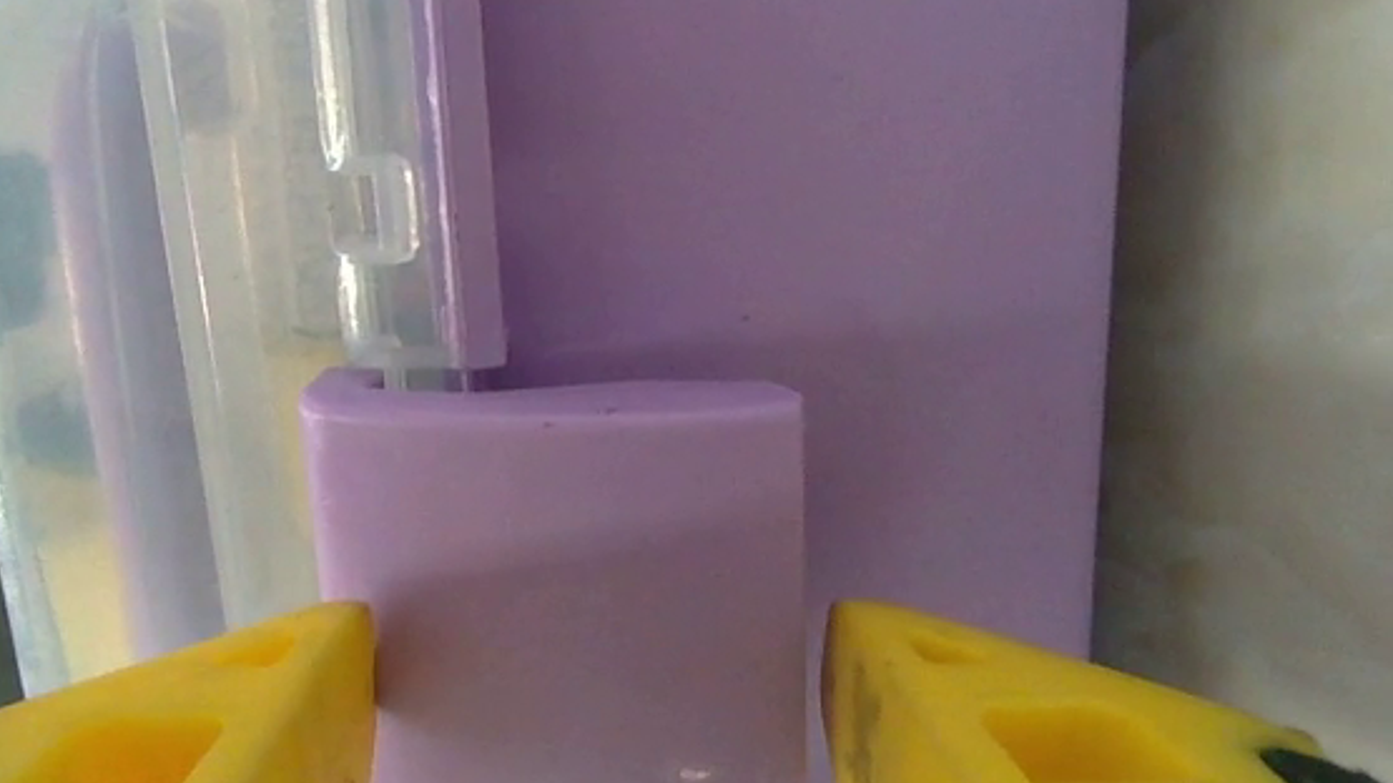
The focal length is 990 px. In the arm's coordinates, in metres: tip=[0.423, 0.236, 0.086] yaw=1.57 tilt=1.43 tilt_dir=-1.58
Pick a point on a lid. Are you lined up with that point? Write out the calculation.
Lid: at (99, 166)
Going straight down, the gripper lands at: (1320, 566)
Gap right in the image ≈ -0.032 m
Gap up in the image ≈ 0.039 m
Image right, in the arm's axes = (cos(yaw), sin(yaw)) = (cos(1.57), sin(1.57)) = (0.001, 1.000)
Image up, in the arm's axes = (-sin(yaw), cos(yaw)) = (-1.000, 0.001)
Move = gap right × image right + gap up × image up = -0.032 × (0.001, 1.000) + 0.039 × (-1.000, 0.001) = (-0.039, -0.032) m
New position = tip + move = (0.423, 0.236) + (-0.039, -0.032) = (0.384, 0.204) m
Distance to move = √((-0.039)² + (-0.032)²) = 0.050 m
Lined up (within 0.02 m)? 0.050 ≥ 0.02, so no
